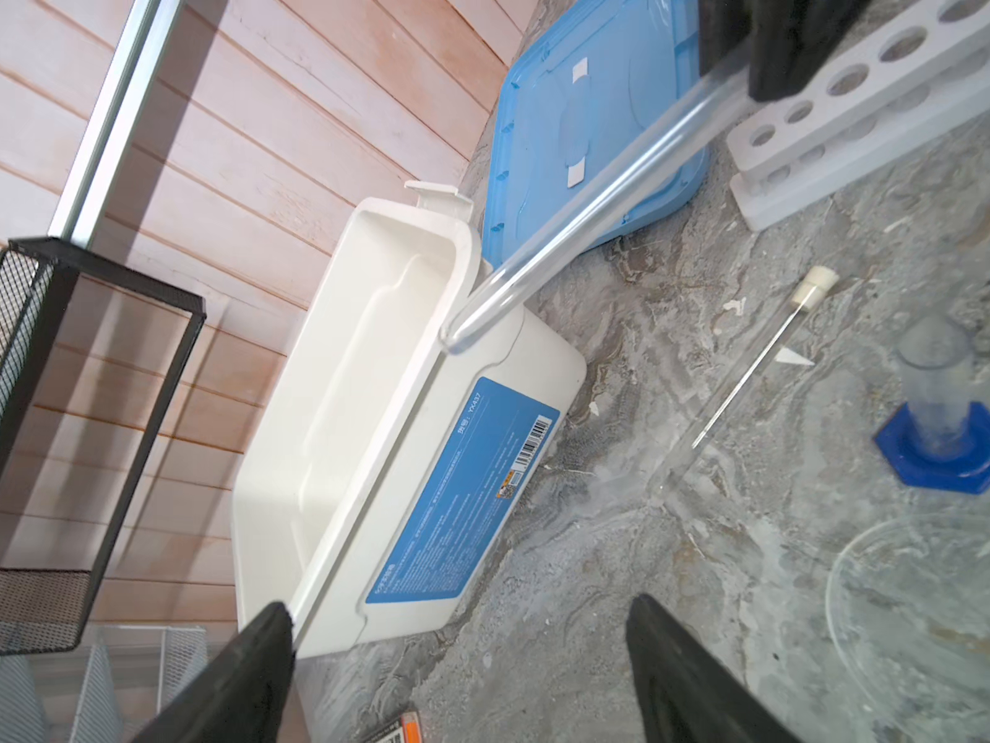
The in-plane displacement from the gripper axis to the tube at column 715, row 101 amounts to 7cm to the right and 10cm up.
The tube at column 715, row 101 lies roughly 15cm from the fingertips.
